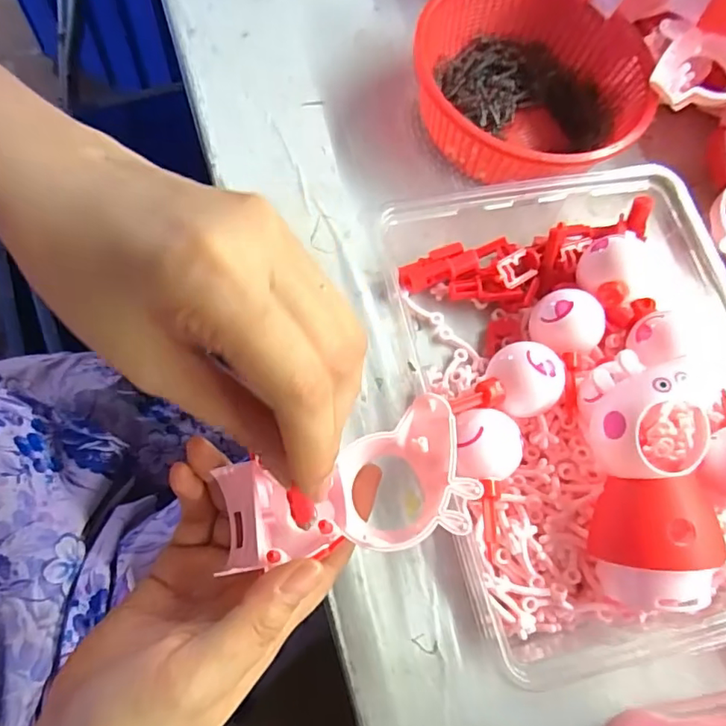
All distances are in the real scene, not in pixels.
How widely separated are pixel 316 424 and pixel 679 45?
0.309m

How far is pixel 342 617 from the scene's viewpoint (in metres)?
0.237

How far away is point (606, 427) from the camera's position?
8.92 inches

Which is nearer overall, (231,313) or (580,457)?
(231,313)

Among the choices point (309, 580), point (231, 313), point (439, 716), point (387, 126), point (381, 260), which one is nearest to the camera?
point (231, 313)

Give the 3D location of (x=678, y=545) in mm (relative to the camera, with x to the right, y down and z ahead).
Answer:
(123, 73, 210)

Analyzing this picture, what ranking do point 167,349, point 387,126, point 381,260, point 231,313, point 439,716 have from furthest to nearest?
point 387,126, point 381,260, point 439,716, point 167,349, point 231,313

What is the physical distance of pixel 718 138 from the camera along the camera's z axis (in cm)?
34.2

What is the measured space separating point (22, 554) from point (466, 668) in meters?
0.263

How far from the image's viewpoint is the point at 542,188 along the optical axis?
0.289 meters

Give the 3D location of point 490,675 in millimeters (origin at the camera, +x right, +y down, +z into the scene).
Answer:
(57, 143, 235)

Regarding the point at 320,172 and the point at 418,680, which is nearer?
the point at 418,680

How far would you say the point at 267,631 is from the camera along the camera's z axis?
0.180m

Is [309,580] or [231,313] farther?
[309,580]

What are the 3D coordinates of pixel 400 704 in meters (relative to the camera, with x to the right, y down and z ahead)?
(0.016, 0.151, 0.226)

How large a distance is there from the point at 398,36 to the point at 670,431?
30.3cm

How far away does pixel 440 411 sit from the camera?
215 millimetres

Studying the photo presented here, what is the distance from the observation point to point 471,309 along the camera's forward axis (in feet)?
1.000

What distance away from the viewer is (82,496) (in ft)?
1.219

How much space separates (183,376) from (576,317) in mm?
186

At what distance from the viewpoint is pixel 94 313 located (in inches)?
6.32

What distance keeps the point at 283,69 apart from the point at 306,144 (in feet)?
0.188

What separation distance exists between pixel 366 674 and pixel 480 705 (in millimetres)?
53
